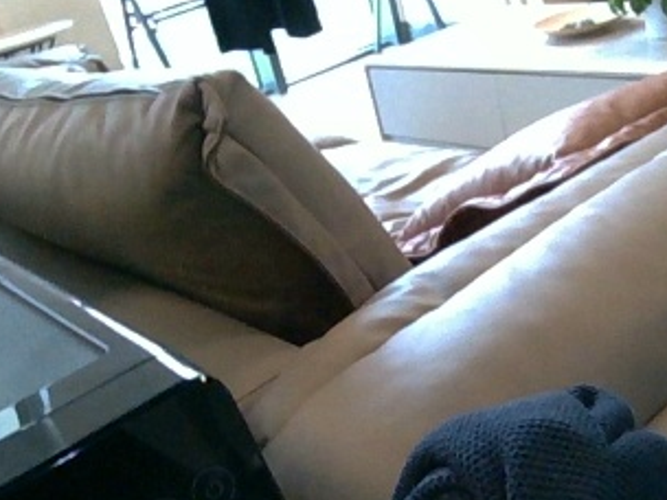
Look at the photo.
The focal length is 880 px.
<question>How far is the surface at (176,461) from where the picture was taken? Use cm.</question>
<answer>33.9 cm</answer>
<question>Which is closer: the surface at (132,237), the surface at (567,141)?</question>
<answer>The surface at (132,237)</answer>
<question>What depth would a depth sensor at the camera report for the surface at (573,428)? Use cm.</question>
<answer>8.6 cm</answer>
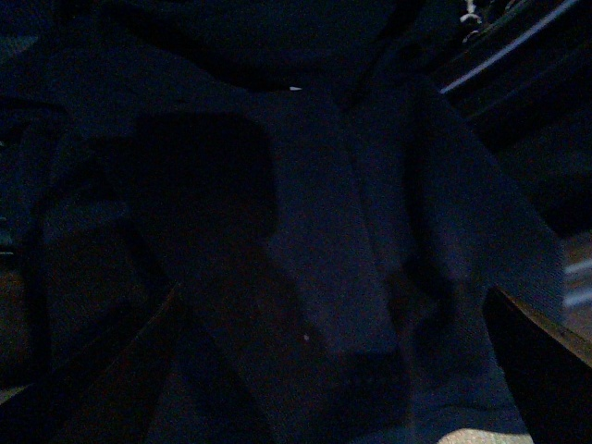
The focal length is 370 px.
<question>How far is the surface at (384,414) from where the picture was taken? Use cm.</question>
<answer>12.3 cm</answer>
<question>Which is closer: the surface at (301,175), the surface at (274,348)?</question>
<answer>The surface at (274,348)</answer>
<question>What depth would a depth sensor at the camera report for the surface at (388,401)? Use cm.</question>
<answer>12.5 cm</answer>
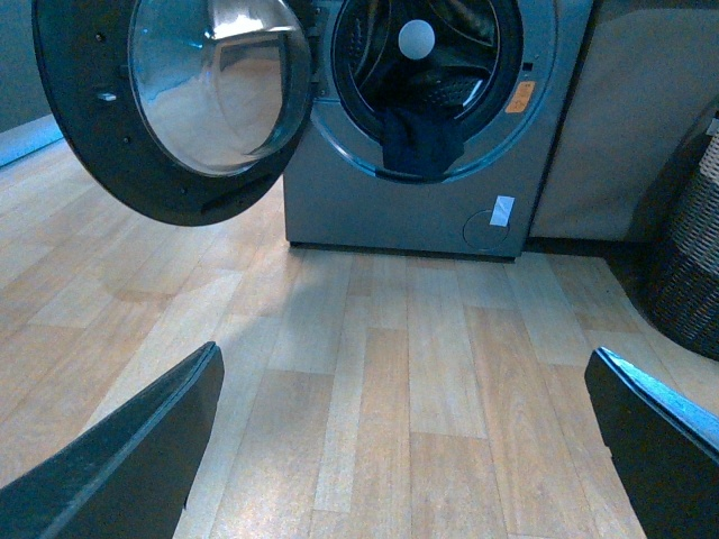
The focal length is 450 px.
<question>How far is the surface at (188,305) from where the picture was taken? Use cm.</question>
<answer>98.7 cm</answer>
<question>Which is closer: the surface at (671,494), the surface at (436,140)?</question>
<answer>The surface at (671,494)</answer>
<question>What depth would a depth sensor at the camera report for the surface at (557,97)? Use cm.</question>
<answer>94.6 cm</answer>
